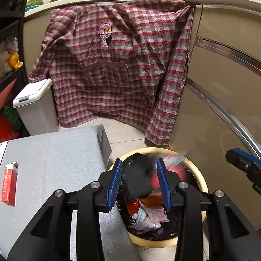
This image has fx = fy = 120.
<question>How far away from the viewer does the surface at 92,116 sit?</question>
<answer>34.3 inches</answer>
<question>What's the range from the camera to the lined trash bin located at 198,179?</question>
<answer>11.6 inches</answer>
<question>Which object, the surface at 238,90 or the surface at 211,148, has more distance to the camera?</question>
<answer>the surface at 211,148</answer>
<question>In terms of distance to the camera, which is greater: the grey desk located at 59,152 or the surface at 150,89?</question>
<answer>the surface at 150,89</answer>
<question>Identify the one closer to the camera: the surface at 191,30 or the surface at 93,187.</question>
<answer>the surface at 93,187</answer>
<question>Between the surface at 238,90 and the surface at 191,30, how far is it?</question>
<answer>11.7 inches</answer>
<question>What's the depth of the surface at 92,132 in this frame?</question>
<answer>13.9 inches</answer>
